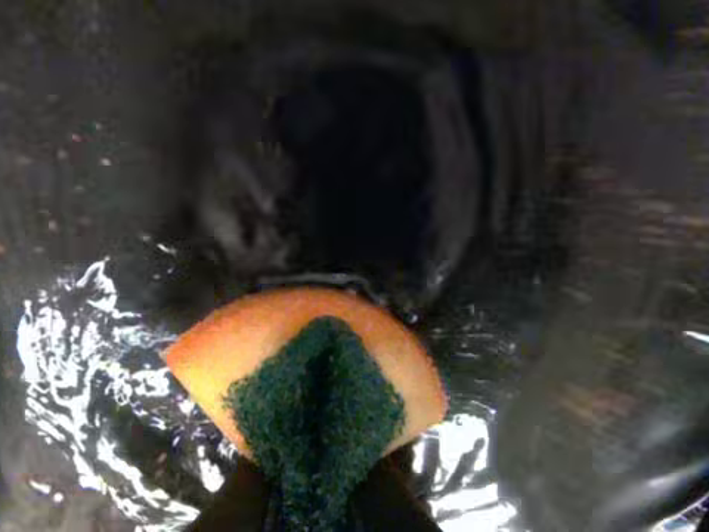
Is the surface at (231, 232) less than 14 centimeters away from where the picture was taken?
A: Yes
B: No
A
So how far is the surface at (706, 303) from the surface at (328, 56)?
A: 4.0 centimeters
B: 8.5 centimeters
B
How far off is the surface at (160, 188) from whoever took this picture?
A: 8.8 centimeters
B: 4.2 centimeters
A
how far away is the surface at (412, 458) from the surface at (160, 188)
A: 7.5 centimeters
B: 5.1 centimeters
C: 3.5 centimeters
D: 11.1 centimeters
A
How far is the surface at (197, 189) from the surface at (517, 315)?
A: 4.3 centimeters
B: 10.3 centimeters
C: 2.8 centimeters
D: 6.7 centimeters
D
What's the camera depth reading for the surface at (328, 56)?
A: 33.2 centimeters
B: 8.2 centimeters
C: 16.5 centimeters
B
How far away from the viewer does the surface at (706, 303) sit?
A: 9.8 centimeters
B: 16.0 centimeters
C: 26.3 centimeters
A
